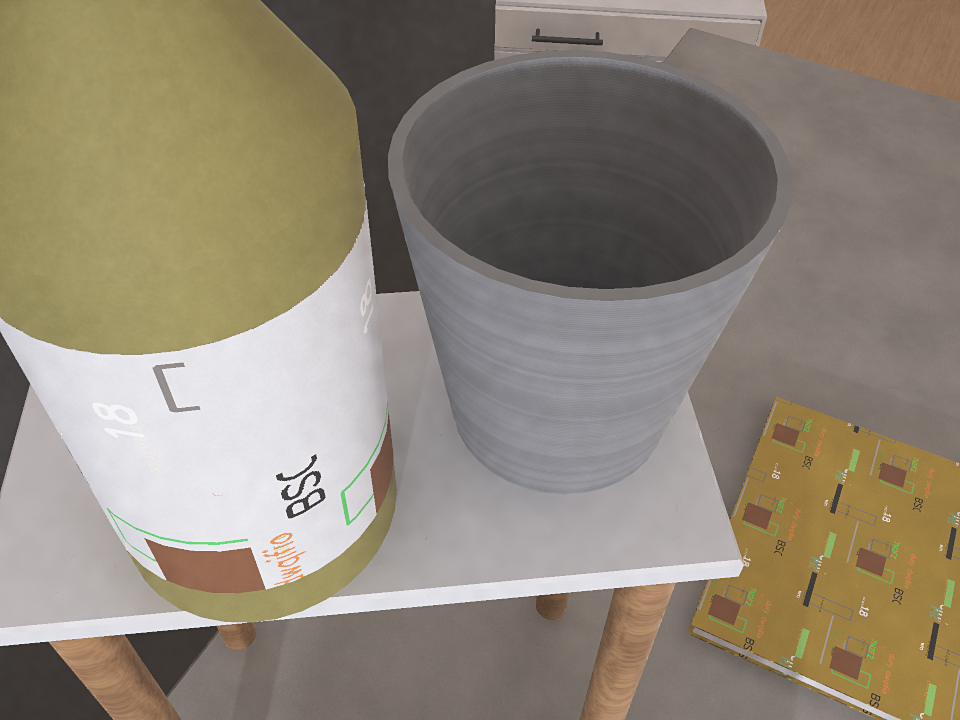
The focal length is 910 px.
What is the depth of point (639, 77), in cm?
21.4
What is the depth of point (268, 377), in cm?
15.2
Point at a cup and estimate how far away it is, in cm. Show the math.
Pixel: (581, 216)
Endpoints: (453, 415), (655, 61)
Apparent size = √((655 − 453)² + (415 − 61)²) = 408 px
Real size ≈ 9.8 cm
Distance from the camera = focal length × real size ÷ apparent size = 910 × 9.8 ÷ 408 = 21.9 cm
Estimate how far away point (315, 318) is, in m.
0.15
